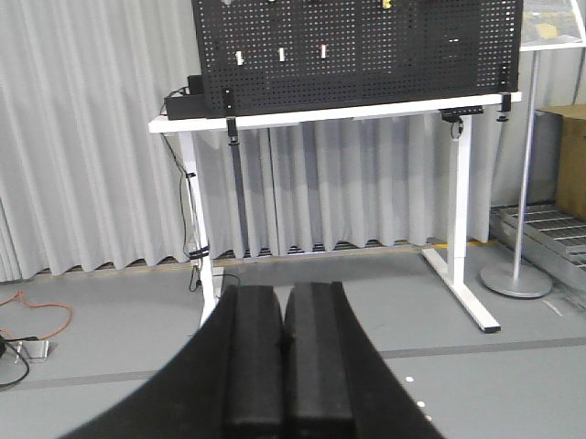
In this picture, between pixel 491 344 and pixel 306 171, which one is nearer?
pixel 491 344

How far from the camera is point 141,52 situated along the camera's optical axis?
6.553 feet

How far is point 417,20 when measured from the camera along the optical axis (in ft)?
4.456

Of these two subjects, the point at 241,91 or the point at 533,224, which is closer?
the point at 241,91

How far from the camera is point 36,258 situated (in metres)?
2.285

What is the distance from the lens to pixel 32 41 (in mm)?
1965

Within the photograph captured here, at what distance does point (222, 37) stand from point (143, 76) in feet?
2.732

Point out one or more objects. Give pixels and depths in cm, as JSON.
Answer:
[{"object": "table", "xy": [330, 116], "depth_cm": 140.5}]

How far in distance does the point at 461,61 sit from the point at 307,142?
0.876m

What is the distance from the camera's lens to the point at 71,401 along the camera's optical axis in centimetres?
144.4

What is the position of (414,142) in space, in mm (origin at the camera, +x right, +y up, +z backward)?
(629, 276, -2150)

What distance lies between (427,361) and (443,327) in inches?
8.50

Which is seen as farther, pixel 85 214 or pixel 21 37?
pixel 85 214

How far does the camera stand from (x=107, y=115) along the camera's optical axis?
6.919 feet

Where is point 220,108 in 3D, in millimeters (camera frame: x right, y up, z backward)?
(-192, 287, -1411)

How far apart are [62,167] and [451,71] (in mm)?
1727

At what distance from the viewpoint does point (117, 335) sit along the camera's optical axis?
5.818ft

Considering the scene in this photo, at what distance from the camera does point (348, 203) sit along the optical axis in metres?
2.267
